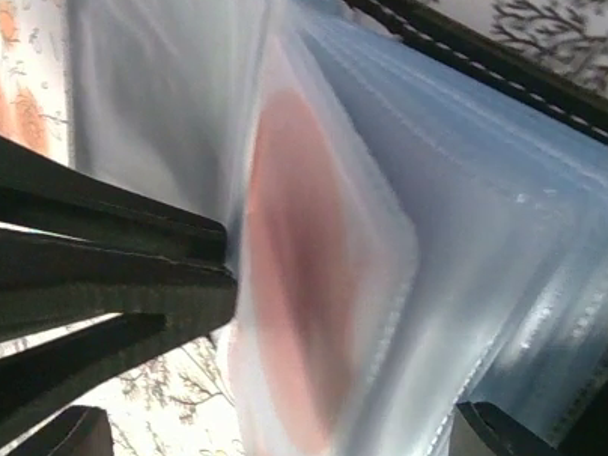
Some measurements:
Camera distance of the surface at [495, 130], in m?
It's 0.083 m away.
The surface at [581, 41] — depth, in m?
Its depth is about 0.082 m.
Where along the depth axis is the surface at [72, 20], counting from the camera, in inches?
The depth is 6.0 in.
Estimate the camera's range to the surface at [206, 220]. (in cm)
14.5 cm from the camera.
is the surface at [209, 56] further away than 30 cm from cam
no
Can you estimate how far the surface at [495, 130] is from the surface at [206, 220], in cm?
Around 7.8 cm, point to point.
